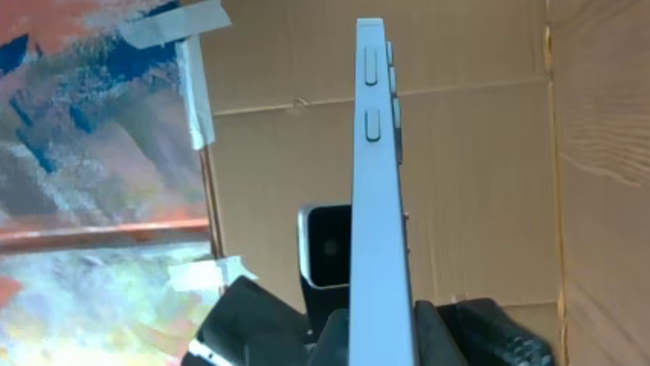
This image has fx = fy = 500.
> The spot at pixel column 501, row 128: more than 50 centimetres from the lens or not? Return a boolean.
true
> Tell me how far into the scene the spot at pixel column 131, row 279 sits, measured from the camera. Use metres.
approx. 0.943 metres
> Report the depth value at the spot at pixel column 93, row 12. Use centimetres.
approx. 87.5 centimetres
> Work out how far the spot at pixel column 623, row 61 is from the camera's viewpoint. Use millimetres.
approx. 508 millimetres
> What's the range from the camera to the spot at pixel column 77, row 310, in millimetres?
approx. 969 millimetres
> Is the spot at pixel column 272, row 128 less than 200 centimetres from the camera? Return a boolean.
true
